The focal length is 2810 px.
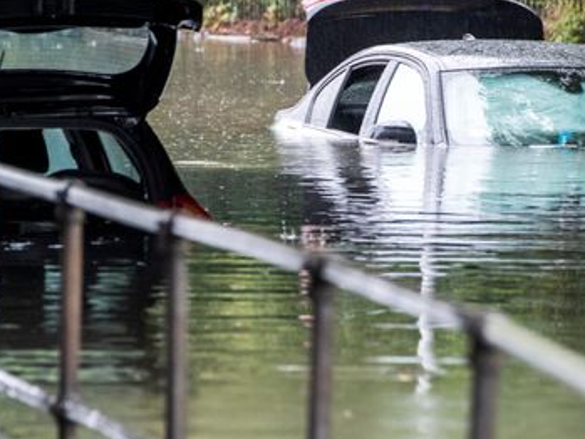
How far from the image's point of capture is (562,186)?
15.9 m

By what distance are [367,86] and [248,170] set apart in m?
0.99

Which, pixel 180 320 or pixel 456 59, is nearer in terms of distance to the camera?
pixel 180 320

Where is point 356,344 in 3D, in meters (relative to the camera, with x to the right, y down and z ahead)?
(0.23, 0.46, 10.34)

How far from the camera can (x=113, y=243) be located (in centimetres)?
1310

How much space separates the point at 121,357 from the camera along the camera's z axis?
32.7 ft

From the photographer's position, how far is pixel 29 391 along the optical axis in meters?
8.43

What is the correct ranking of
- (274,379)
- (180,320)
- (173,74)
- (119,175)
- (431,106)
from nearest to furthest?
(180,320) → (274,379) → (119,175) → (431,106) → (173,74)

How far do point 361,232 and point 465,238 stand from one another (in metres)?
0.64

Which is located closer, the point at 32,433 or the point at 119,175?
the point at 32,433

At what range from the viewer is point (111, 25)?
37.5ft

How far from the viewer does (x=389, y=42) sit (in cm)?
2035

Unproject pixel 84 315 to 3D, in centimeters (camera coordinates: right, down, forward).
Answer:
(-82, 38, 1103)

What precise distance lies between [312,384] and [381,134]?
34.1 feet

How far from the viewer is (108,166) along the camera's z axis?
1232 cm

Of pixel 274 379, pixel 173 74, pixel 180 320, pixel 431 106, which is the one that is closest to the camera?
pixel 180 320

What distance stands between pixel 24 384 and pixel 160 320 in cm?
244

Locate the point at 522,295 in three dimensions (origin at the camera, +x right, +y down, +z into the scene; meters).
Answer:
(0.97, 0.32, 11.90)

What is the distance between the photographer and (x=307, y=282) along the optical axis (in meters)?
12.2

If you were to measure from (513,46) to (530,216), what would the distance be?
2.84 m

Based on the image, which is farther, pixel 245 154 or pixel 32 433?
pixel 245 154

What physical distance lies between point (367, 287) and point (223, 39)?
34.5 meters

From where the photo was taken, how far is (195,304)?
1164cm
